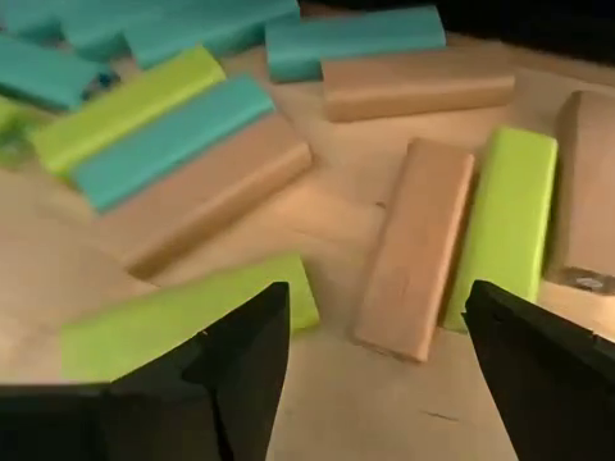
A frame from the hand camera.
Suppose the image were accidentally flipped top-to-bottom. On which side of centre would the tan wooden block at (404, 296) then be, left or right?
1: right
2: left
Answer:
1: right
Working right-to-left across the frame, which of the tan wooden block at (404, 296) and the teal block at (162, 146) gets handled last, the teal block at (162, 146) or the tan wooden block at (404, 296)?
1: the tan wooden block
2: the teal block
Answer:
2: the teal block
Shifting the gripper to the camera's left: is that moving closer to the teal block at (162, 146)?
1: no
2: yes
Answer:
2: yes
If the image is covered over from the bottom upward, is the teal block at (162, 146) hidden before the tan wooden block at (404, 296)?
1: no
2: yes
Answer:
1: no
